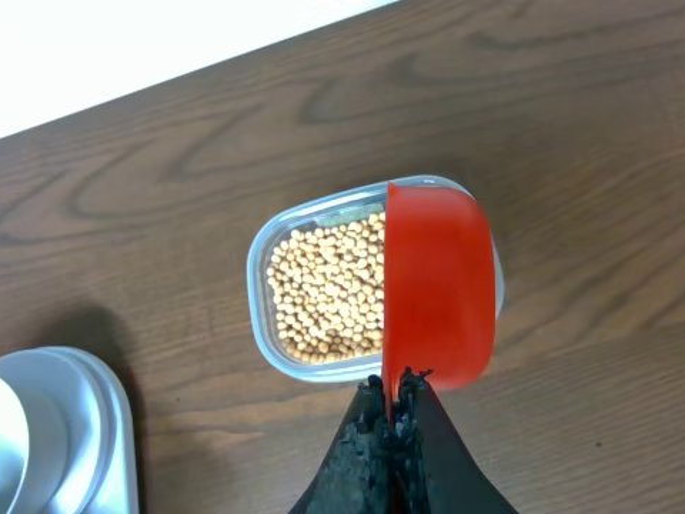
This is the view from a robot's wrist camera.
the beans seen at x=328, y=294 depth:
31.7 cm
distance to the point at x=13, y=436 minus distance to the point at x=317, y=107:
-7.0 cm
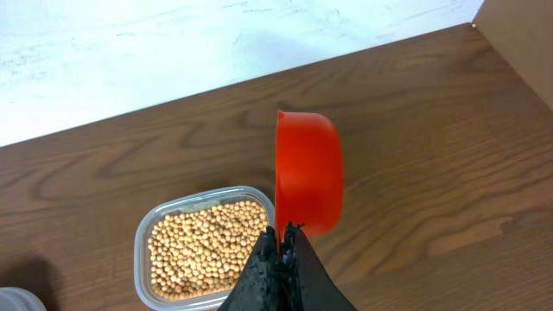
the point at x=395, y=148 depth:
41.5 cm
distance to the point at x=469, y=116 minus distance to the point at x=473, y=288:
10.8 cm
